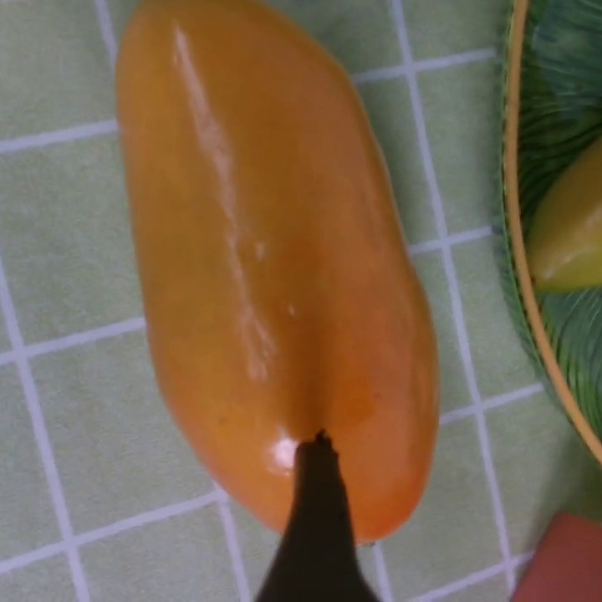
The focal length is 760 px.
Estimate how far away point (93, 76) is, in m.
0.182
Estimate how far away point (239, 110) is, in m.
0.137
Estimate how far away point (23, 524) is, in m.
0.180
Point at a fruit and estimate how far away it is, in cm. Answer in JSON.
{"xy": [274, 276], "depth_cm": 13.7}
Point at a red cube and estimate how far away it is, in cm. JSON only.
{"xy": [568, 560], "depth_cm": 21.2}
